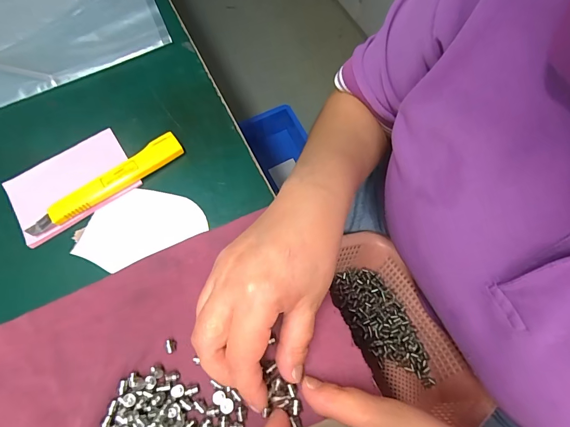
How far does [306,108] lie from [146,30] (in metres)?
1.85

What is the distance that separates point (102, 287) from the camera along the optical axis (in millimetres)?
262

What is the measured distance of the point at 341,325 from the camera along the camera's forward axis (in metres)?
0.25

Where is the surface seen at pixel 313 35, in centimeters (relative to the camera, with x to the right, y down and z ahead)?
(14.8, -91.2, 183.0)

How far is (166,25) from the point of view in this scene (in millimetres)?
358

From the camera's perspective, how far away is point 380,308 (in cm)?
43.7

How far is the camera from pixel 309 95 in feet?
6.86

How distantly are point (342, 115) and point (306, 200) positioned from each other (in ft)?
0.42

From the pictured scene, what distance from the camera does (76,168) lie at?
30.6 centimetres

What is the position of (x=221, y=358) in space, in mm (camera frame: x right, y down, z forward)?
(-37, 86, 211)

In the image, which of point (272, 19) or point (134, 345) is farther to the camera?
point (272, 19)

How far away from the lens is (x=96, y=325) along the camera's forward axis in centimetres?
25.2

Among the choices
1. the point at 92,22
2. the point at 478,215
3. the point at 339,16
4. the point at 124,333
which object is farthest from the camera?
the point at 339,16

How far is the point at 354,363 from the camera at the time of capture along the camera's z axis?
24.0 centimetres

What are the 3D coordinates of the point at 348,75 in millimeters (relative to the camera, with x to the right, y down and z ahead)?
(60, -131, 338)

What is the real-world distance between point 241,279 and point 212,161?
135 mm

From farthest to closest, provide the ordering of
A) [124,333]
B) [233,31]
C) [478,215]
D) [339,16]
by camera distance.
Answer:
[339,16] → [233,31] → [124,333] → [478,215]

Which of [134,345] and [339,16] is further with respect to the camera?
[339,16]

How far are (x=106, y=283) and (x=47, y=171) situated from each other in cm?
11.6

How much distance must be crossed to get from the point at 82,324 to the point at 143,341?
47 millimetres

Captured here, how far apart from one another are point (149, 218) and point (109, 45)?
0.611 ft

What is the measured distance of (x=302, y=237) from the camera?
0.701 feet

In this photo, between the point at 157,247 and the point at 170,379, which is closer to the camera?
the point at 170,379
